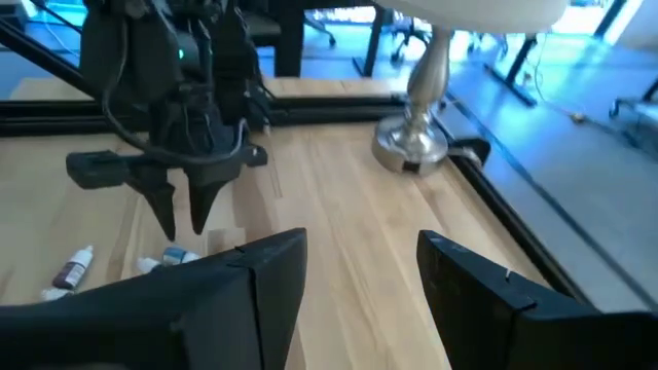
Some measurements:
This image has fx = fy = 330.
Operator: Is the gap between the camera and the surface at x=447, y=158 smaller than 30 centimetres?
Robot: no
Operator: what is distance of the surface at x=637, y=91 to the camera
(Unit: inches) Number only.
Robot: 118.9
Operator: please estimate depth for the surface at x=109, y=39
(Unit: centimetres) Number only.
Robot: 21.4
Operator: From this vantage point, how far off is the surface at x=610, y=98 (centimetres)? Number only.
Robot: 292.6
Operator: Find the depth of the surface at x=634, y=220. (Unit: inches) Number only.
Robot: 72.0
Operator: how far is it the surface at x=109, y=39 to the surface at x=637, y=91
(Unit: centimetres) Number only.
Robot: 411.4
